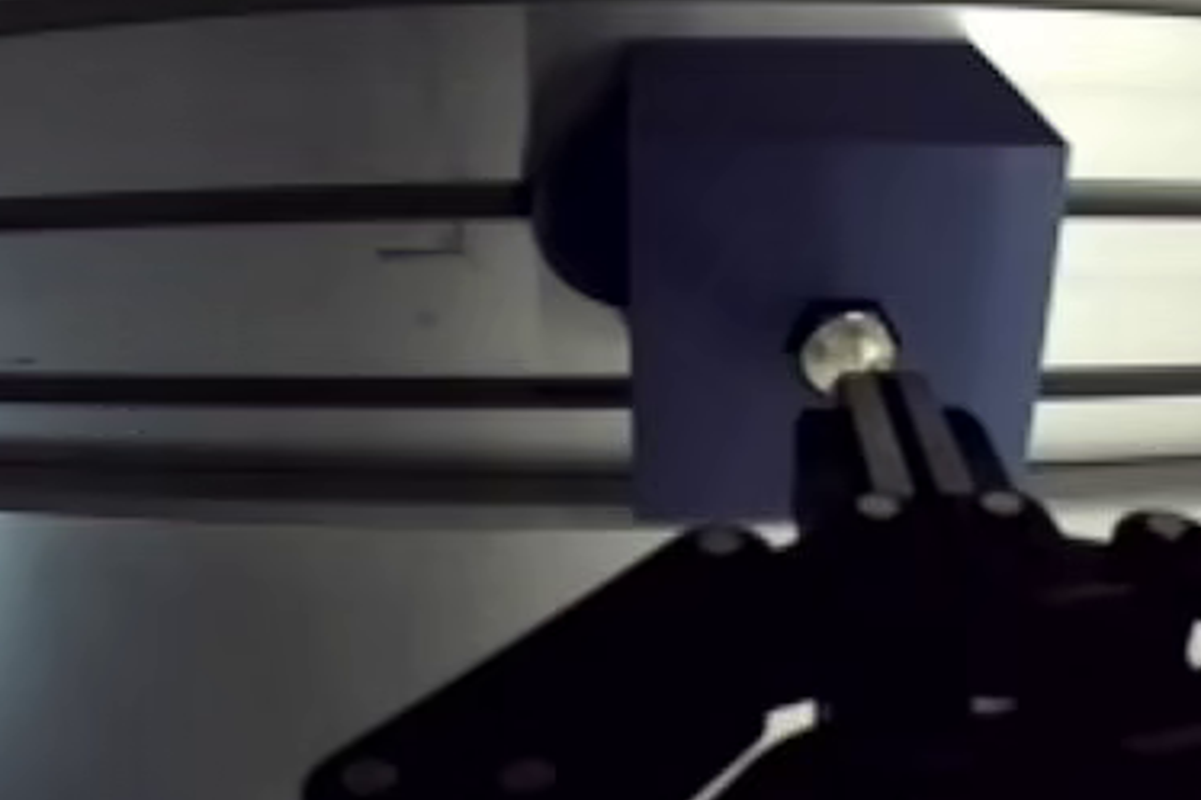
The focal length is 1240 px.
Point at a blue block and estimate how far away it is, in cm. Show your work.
Pixel: (849, 165)
Opposite edges: (631, 281), (1051, 281)
Apparent size = 1051 - 631 = 420 px
Physical size: about 7.3 cm
Distance from the camera = focal length * physical size / apparent size = 1240 * 7.3 / 420 = 21.6 cm
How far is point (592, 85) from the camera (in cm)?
26.5
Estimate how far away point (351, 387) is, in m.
0.30
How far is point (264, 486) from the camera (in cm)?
30.8
